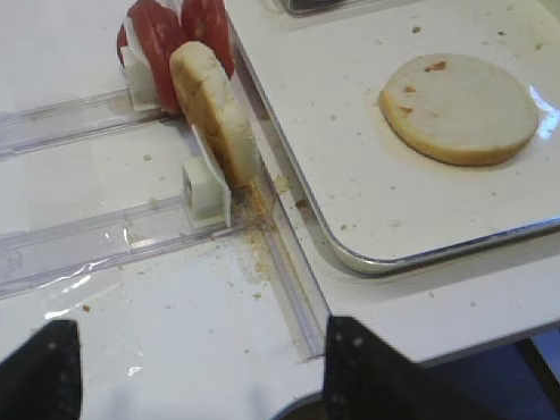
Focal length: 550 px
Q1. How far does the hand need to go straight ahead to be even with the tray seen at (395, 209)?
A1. 205 millimeters in the pointing direction.

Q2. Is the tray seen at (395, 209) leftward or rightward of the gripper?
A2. I'm going with right.

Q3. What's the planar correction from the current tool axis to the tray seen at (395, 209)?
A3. It's 116 millimeters to the right and 39 millimeters down.

